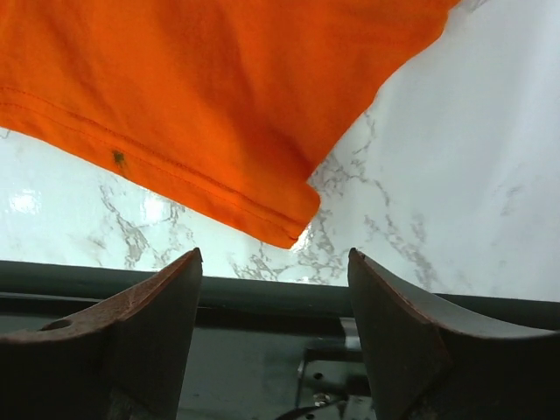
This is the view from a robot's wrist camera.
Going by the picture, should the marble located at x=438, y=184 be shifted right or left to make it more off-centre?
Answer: right
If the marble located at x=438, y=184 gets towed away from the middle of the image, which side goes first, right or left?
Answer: right
